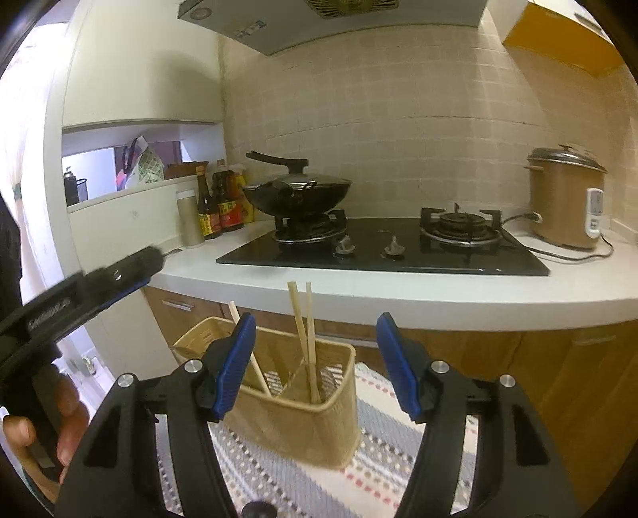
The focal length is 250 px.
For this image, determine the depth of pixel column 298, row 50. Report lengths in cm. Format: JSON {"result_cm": 73.1}
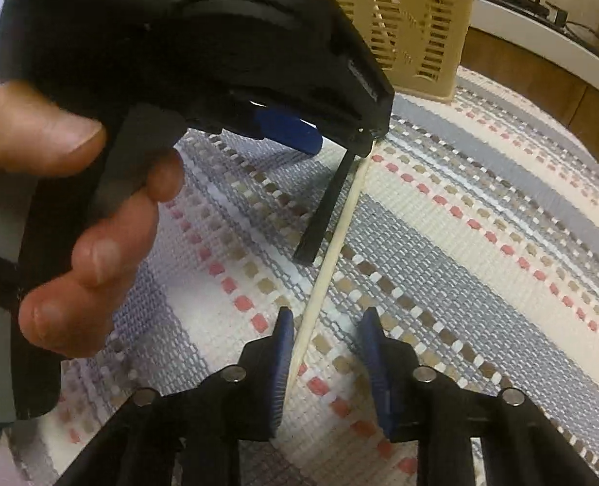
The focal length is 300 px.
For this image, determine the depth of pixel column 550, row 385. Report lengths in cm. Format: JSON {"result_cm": 9.0}
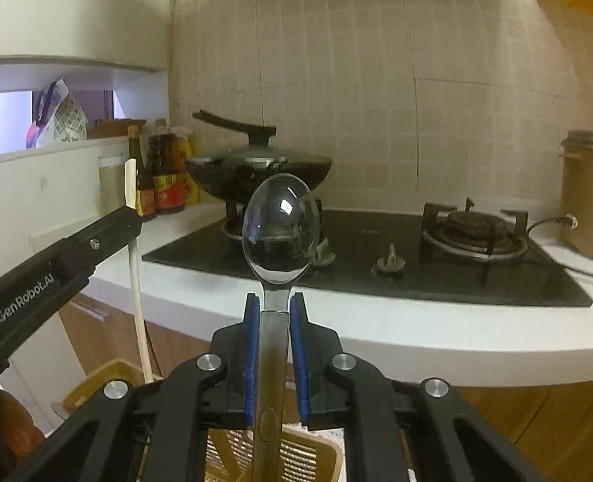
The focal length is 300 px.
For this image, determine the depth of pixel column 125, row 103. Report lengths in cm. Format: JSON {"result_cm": 97.8}
